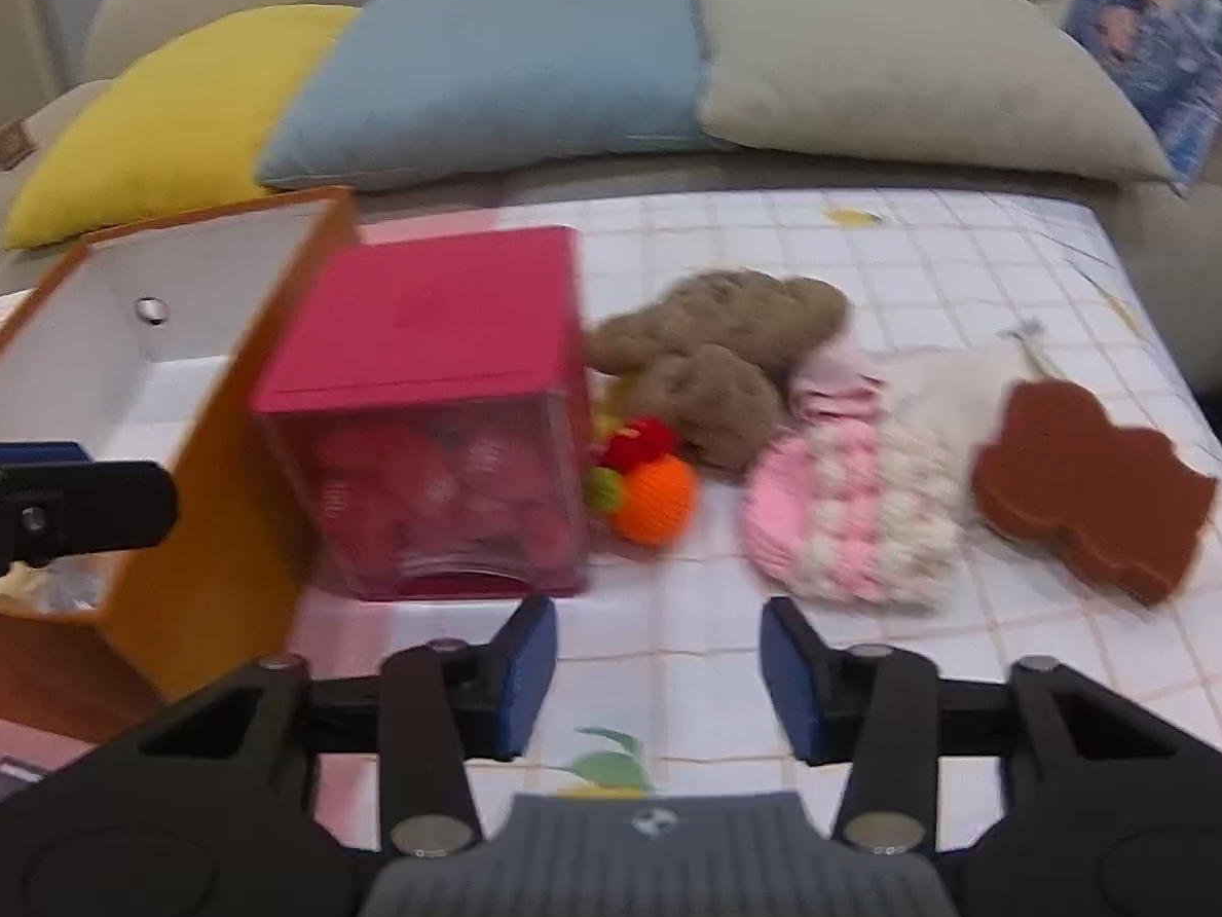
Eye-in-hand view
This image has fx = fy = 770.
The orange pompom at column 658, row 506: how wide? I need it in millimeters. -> Approximately 33 millimeters
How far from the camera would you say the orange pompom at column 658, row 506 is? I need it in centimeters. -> Approximately 34.7 centimeters
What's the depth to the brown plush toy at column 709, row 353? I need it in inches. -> Approximately 14.9 inches
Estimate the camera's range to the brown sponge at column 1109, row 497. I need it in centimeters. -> Approximately 31.9 centimeters
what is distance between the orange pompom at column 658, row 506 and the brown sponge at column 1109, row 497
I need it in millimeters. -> Approximately 215 millimeters
